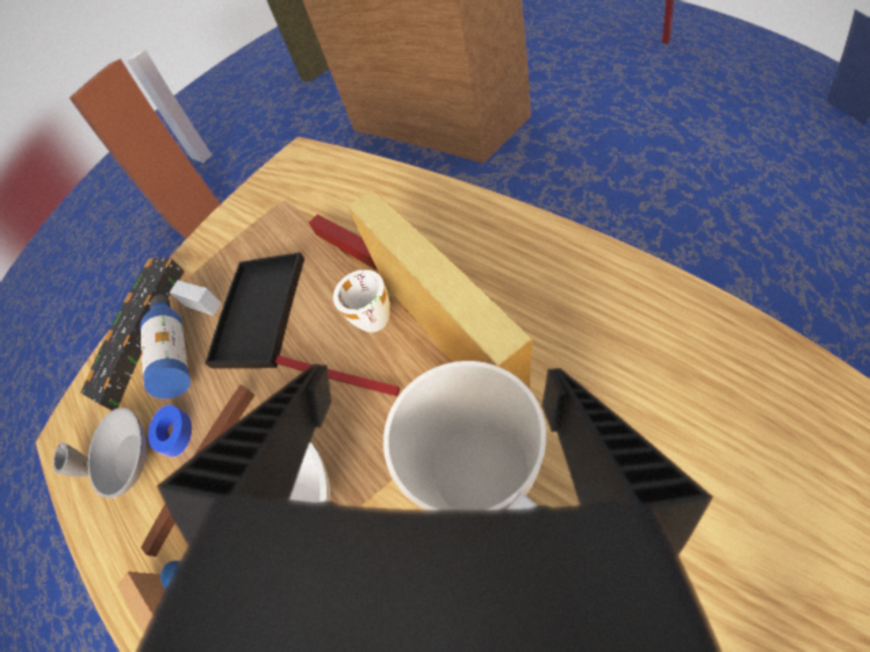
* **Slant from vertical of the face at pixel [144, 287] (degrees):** 90
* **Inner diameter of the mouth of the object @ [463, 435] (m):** 0.090
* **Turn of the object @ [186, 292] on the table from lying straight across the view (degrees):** 21
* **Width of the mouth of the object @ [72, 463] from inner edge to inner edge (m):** 0.037
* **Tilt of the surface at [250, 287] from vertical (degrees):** 90
